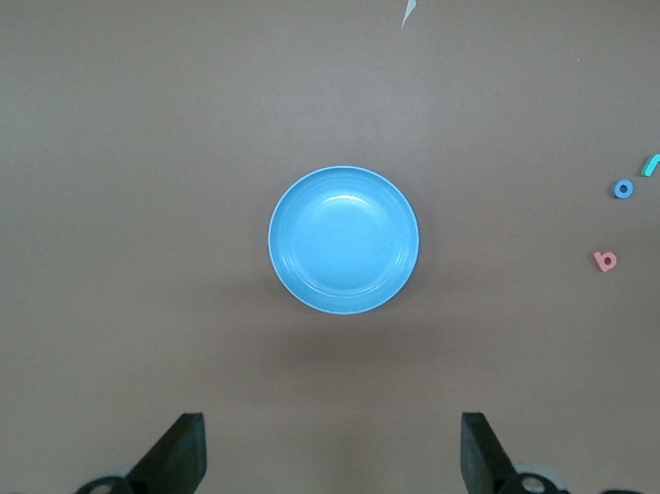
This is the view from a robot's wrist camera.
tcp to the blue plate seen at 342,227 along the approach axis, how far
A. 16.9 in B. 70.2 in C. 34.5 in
A. 16.9 in
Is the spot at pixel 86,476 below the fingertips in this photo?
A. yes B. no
A. yes
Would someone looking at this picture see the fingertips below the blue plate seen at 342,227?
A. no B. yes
B. yes
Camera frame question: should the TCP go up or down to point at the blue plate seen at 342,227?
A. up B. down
A. up
